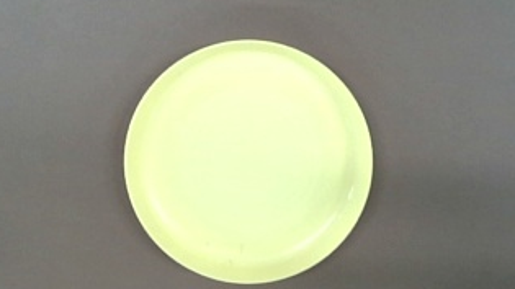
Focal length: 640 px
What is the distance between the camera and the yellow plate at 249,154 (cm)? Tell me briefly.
The yellow plate at 249,154 lies at roughly 48.5 cm from the camera.
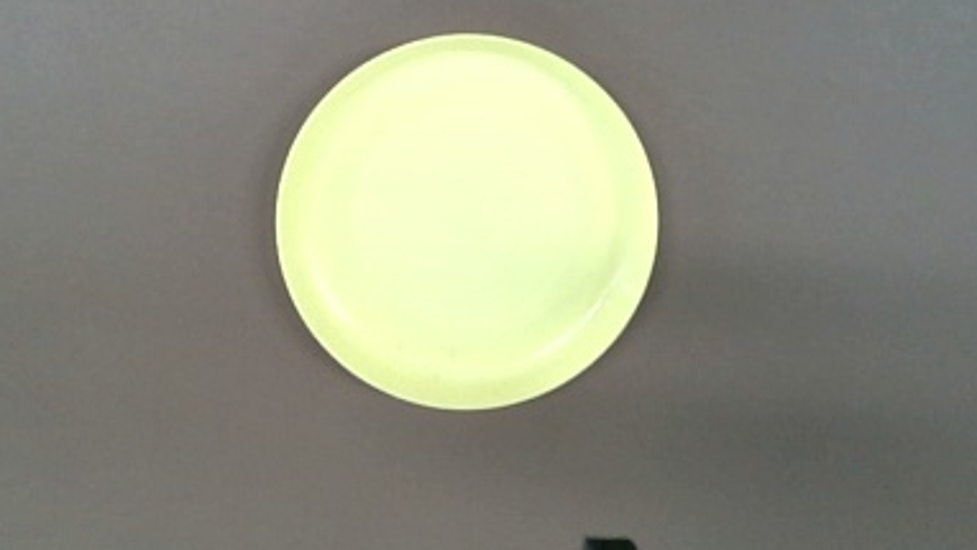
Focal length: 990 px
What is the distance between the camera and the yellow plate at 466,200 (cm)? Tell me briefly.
The yellow plate at 466,200 lies at roughly 49.3 cm from the camera.
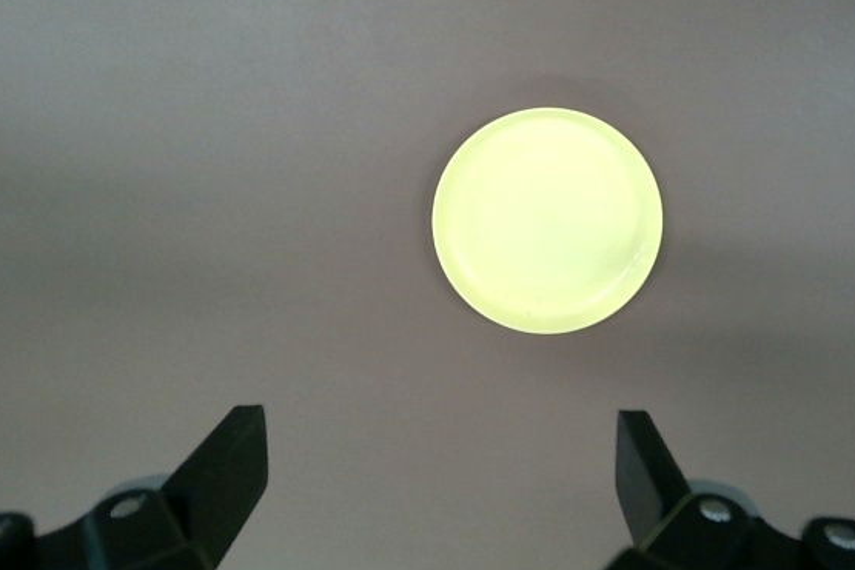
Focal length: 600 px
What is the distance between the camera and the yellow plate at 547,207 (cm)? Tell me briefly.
The yellow plate at 547,207 lies at roughly 49.3 cm from the camera.
